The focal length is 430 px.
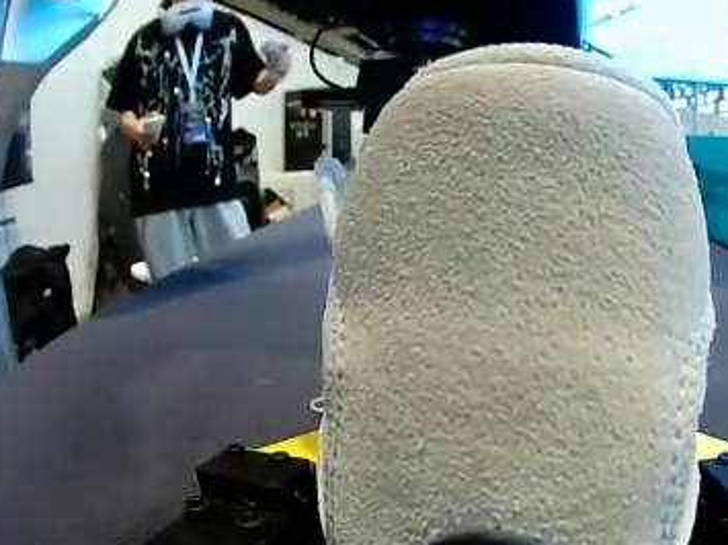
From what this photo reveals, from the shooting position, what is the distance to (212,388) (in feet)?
0.717

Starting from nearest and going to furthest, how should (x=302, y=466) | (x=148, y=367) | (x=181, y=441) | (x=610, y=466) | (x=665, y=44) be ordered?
1. (x=610, y=466)
2. (x=302, y=466)
3. (x=181, y=441)
4. (x=148, y=367)
5. (x=665, y=44)

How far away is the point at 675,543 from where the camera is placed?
4.3 centimetres

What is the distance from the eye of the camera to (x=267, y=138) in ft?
14.921

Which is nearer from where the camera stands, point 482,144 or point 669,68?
point 482,144

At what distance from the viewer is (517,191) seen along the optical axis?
0.054 m

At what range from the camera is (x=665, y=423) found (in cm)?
4.6

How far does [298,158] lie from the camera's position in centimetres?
466.9

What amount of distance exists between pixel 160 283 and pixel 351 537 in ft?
1.358

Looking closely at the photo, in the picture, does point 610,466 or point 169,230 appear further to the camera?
point 169,230

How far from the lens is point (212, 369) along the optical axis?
0.238m

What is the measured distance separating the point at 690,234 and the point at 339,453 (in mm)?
63

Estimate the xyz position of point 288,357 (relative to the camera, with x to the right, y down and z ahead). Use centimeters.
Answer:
(-4.6, 4.8, 24.6)

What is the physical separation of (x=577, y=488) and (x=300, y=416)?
0.516 feet

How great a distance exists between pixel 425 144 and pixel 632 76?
1.39 inches

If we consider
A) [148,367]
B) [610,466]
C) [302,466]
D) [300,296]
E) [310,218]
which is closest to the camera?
[610,466]

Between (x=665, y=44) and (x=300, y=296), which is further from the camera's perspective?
(x=665, y=44)

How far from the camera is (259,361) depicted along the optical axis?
24.5 cm

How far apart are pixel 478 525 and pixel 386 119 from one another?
61 mm

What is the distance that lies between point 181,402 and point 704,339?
0.735 feet

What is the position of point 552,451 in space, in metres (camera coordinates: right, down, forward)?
(0.023, 0.024, 0.048)

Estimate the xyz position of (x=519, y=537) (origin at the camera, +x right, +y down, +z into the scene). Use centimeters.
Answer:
(1.8, 3.6, 4.7)

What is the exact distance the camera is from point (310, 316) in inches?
12.00
